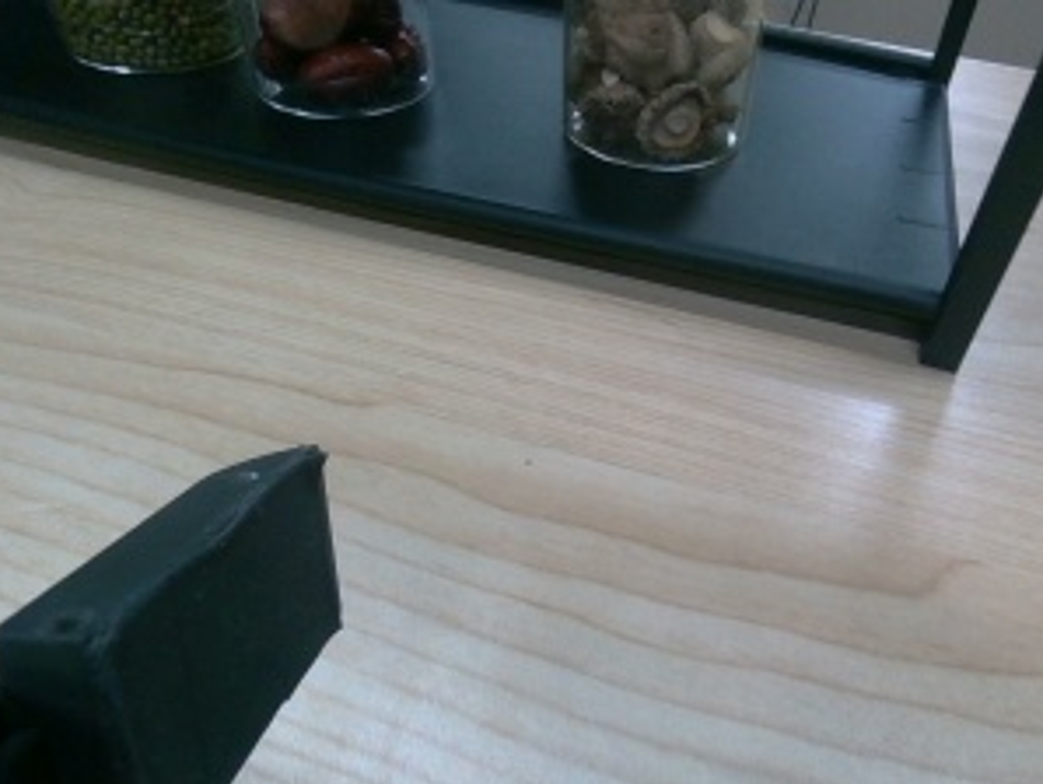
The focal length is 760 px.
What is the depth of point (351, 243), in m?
0.223
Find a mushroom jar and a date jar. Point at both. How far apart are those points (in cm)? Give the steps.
Mushroom jar: pixel (663, 54), depth ≈ 23.1 cm
Date jar: pixel (337, 50), depth ≈ 25.1 cm
Gap across the image ≈ 10.8 cm
Depth gap = 25.1 − 23.1 = 2.0 cm
Distance = √(gap across the image² + depth gap²) = √(10.8² + 2.0²) = 11.0 cm
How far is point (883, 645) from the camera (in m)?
0.141
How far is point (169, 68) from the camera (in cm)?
27.6
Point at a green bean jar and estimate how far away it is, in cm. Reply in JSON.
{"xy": [127, 36], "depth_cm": 26.6}
